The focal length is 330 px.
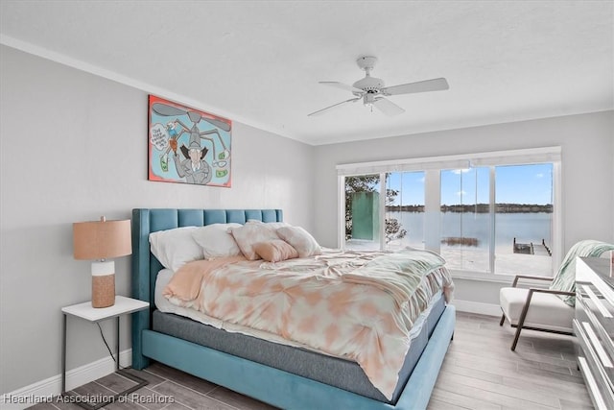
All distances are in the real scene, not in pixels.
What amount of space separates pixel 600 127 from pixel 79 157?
17.7 ft

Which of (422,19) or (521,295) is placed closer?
(422,19)

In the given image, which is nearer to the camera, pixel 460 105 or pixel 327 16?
pixel 327 16

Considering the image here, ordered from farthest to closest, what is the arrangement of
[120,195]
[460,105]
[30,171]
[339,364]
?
[460,105] > [120,195] > [30,171] > [339,364]

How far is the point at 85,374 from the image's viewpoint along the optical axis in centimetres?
267

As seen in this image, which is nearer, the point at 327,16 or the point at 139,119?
the point at 327,16

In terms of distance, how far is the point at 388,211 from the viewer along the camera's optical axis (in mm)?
5305

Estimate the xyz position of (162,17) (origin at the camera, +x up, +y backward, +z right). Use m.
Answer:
(1.18, -2.07, -0.91)

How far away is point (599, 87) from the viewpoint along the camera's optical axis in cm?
319

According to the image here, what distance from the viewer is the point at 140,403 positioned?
234cm

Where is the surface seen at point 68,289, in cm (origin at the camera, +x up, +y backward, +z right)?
(-67, -260, -189)

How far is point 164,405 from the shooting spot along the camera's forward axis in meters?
2.32

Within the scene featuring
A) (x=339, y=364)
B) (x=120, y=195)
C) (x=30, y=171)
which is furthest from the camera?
(x=120, y=195)

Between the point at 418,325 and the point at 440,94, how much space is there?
2412mm

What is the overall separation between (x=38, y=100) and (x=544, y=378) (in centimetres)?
452

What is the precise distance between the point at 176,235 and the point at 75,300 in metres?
0.90

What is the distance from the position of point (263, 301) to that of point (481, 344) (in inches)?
97.2

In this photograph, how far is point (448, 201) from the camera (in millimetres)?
4773

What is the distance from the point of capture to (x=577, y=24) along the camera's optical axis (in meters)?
2.12

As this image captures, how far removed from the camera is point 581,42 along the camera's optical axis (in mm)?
2342

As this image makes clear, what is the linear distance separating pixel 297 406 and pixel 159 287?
1.62 meters

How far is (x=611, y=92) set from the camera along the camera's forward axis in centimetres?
331

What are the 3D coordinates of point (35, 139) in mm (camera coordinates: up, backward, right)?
(482, -2424, -2002)
